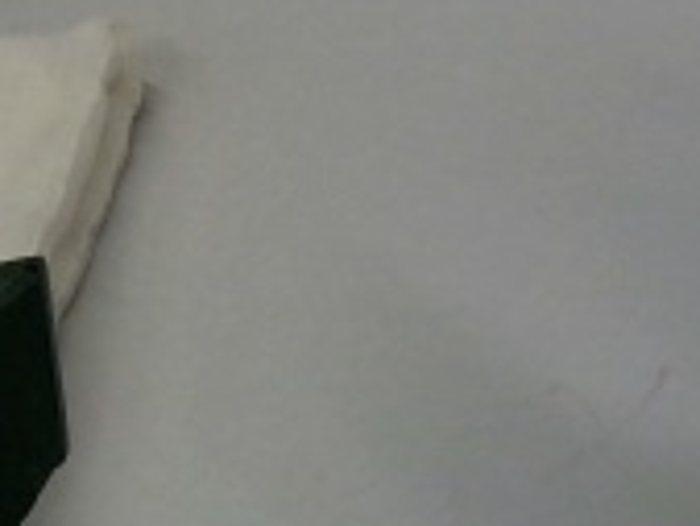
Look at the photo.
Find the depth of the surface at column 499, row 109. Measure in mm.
186mm, roughly.

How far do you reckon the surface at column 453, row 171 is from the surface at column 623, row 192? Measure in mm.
Roughly 34mm in a straight line.

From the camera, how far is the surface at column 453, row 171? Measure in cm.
Roughly 18.0cm.

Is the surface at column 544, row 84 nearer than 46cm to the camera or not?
Yes.

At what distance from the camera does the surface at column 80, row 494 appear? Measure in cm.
About 16.0cm.

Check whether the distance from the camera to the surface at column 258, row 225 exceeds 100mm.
Yes.

